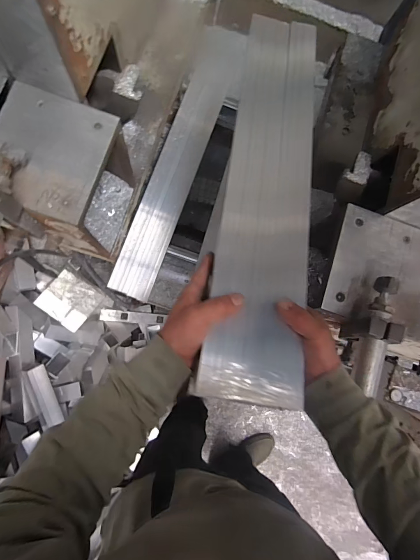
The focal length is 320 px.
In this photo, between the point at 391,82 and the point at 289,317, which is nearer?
the point at 289,317

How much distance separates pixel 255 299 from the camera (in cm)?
41.7

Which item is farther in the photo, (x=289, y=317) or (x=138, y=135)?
(x=138, y=135)

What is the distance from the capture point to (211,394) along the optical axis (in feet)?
1.209

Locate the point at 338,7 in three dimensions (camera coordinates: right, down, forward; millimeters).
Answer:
(523, -1114, 1312)

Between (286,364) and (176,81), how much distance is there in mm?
757

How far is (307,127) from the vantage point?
0.536 metres

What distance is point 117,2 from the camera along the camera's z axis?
0.499 meters

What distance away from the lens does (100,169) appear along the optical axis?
0.483m

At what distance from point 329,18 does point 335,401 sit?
1560 millimetres

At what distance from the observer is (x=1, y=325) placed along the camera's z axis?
0.970 metres

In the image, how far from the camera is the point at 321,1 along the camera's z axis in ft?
4.330

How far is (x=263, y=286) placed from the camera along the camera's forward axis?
0.424 meters

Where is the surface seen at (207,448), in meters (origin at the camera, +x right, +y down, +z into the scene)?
(-0.011, 0.685, 1.304)

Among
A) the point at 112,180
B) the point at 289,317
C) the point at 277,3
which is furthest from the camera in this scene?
the point at 277,3

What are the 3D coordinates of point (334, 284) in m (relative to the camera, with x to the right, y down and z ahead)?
(0.197, 0.007, 0.506)

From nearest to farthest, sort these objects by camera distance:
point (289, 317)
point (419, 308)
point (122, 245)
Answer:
point (289, 317) → point (419, 308) → point (122, 245)

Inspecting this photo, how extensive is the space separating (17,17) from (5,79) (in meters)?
0.161

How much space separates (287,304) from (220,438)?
110.9cm

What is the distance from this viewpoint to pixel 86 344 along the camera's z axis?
113.0cm

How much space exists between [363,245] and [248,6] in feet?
4.403

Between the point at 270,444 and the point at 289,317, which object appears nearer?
the point at 289,317

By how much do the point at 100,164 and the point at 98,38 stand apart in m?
0.183
